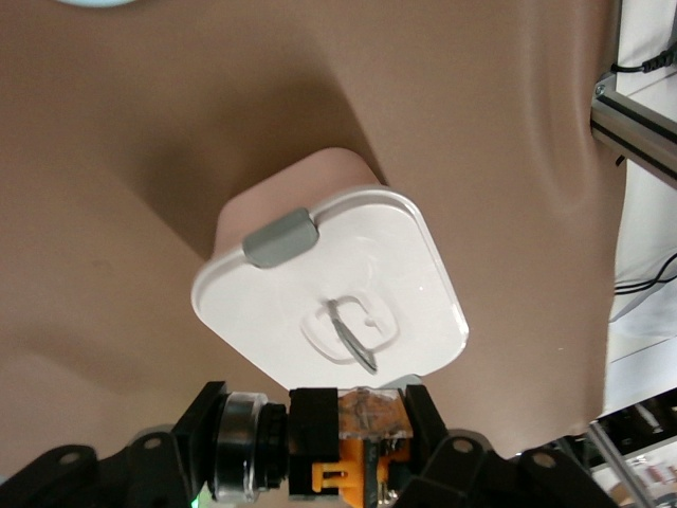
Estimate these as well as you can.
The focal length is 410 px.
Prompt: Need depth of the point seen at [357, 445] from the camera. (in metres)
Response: 0.125 metres

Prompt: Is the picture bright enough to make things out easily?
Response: Yes, it's well lit.

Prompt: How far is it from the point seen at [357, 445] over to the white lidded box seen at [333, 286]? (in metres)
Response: 0.286 metres

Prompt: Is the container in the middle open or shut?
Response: The container is shut, with its lid on.

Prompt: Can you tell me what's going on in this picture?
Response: A pink container with a white lid and gray clips sits on a brown surface, with black and orange gripper parts along the bottom edge.

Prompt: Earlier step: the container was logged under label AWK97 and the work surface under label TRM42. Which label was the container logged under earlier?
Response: The container was logged under label AWK97.

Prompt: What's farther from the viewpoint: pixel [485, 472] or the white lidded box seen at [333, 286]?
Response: The white lidded box seen at [333, 286]

